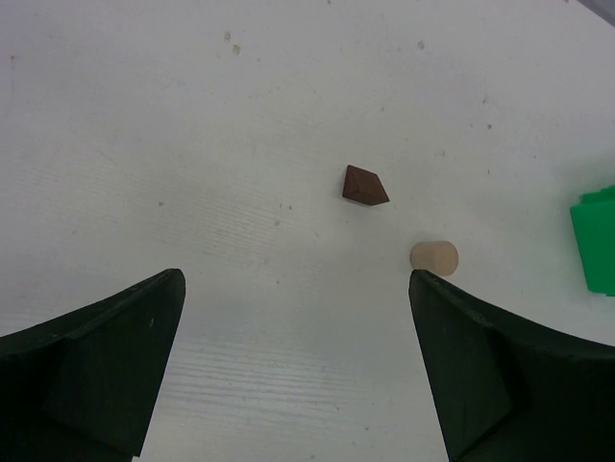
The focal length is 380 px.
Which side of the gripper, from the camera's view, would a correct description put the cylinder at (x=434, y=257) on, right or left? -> right
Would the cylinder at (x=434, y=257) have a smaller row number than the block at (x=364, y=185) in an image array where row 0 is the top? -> no
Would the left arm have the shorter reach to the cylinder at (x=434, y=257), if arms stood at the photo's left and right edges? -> no
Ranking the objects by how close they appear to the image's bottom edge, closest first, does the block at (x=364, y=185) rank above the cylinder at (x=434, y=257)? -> no
